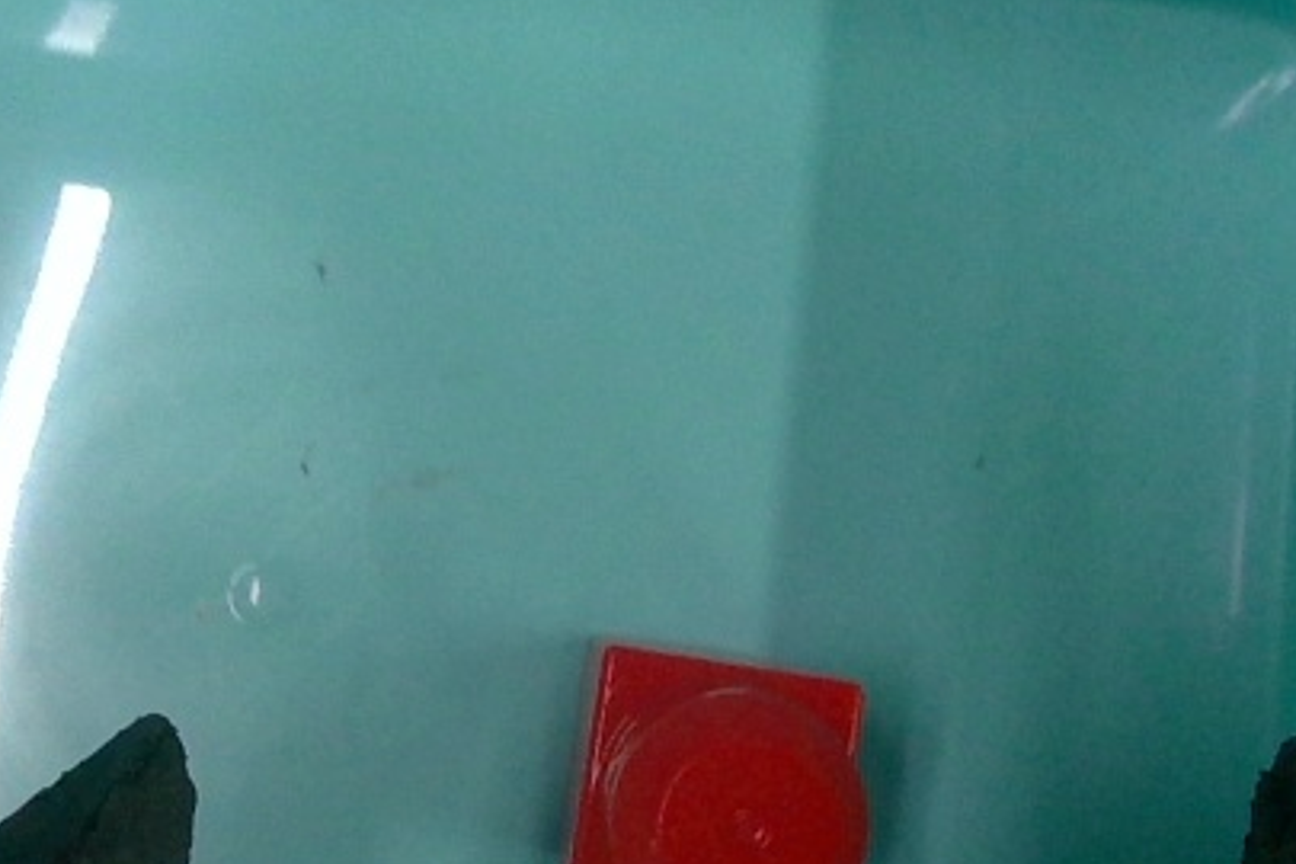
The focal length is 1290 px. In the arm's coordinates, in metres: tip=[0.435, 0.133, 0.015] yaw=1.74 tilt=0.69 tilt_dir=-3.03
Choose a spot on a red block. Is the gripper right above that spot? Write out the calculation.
Red block: pixel (721, 801)
Where the gripper would land: (667, 749)
Offset right in the image ~ 0.006 m
Offset up in the image ~ -0.005 m
Image right, in the arm's axes = (cos(yaw), sin(yaw)) = (cos(1.74), sin(1.74)) = (-0.168, 0.986)
Image up, in the arm's axes = (-sin(yaw), cos(yaw)) = (-0.986, -0.168)
Move = offset right * image right + offset up * image up = 0.006 * (-0.168, 0.986) + (-0.005) * (-0.986, -0.168) = (0.004, 0.007) m
Goal = tip + move = (0.435, 0.133) + (0.004, 0.007) = (0.439, 0.140) m
Distance to move = sqrt(0.004**2 + 0.007**2) = 0.008 m
Lined up (within 0.02 m)? 0.008 < 0.02, so yes
